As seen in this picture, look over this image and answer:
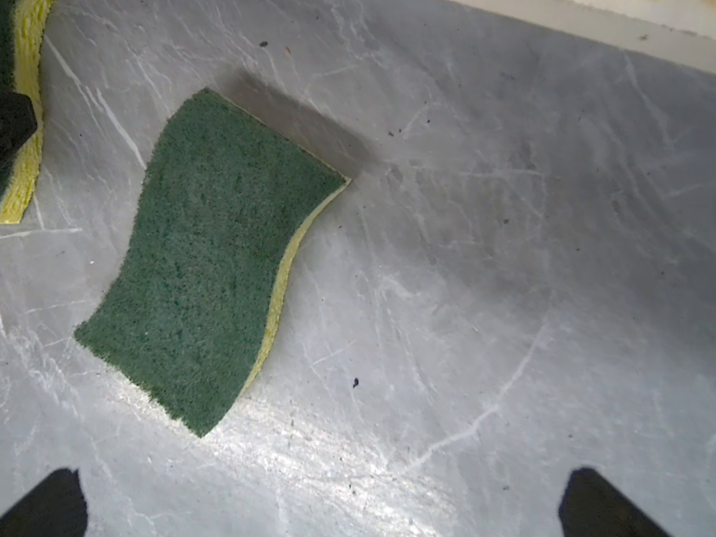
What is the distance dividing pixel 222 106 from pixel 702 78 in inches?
7.11

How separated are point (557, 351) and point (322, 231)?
0.102 meters

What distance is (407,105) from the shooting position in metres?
0.192

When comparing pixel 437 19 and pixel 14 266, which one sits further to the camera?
pixel 14 266

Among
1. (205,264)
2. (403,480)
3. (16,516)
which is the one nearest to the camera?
(16,516)

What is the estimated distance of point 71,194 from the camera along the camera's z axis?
0.214m

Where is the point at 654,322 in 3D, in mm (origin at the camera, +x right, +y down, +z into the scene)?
(110, 18, 188)

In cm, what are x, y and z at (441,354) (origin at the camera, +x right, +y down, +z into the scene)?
(3.3, 3.1, 19.8)

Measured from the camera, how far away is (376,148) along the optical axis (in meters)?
0.195

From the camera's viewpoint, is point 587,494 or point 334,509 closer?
point 587,494

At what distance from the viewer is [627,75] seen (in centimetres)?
18.2

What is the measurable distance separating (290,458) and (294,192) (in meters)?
0.108

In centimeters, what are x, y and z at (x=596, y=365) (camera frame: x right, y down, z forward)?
(9.0, 3.4, 19.2)

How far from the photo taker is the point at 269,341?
0.197 metres

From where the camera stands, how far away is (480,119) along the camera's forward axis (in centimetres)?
18.9

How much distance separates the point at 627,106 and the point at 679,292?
0.068 metres

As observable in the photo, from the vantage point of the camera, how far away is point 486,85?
0.188 metres

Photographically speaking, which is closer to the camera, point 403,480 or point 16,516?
point 16,516

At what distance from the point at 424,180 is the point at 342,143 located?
0.037 meters

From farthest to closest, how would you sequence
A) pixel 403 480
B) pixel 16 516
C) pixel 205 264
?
pixel 403 480
pixel 205 264
pixel 16 516

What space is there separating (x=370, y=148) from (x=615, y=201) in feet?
0.314

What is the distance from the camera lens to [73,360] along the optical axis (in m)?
0.219

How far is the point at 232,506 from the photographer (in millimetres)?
214
